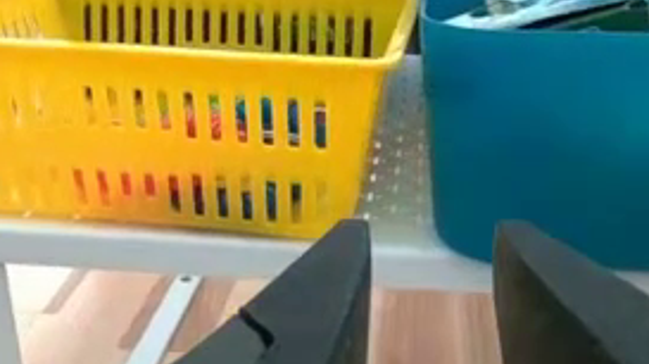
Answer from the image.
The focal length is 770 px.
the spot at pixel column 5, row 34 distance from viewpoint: 0.278 m.
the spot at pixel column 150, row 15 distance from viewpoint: 0.311 m.
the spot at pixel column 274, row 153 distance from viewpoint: 0.215 m.
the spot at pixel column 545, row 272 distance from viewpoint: 0.085 m.
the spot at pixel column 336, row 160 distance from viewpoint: 0.215 m.
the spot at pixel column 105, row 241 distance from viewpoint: 0.232 m.
